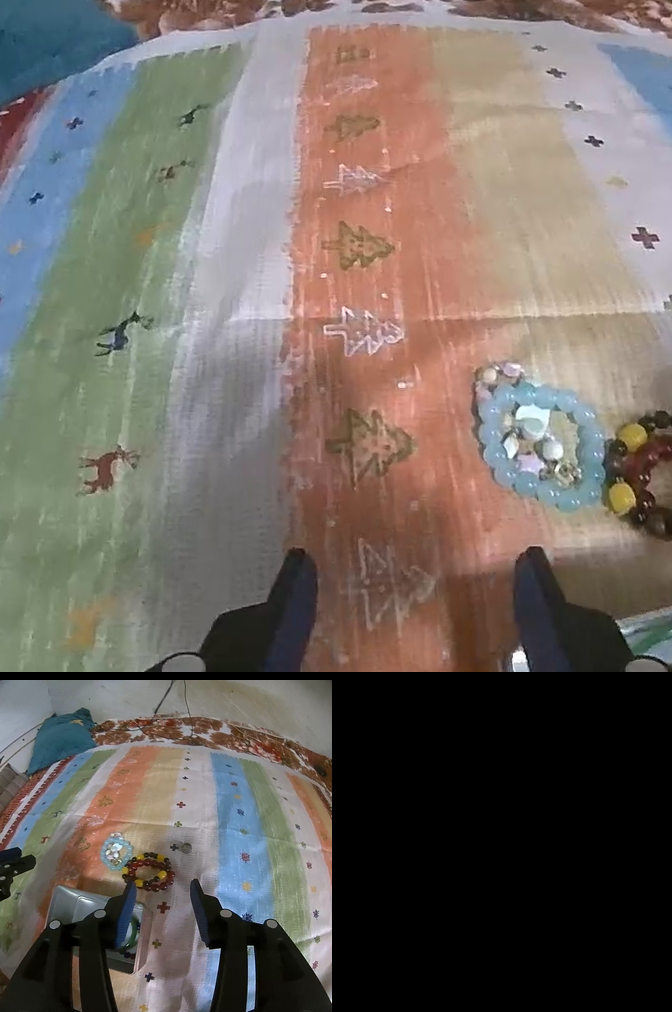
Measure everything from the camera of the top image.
- is the point at (429, 622) nearer to camera compared to the point at (420, 180)
Yes or no?
- yes
- is the point at (295, 273) nearer to camera compared to the point at (273, 649)
Yes or no?
- no
- is the point at (367, 324) nearer to camera compared to the point at (276, 531)
Yes or no?
- no
- I want to know how far the point at (54, 42) is from the camera.
- 54.7cm
- How far apart are the point at (54, 42) and the point at (429, 622) in real space, point to point?
- 68.9cm
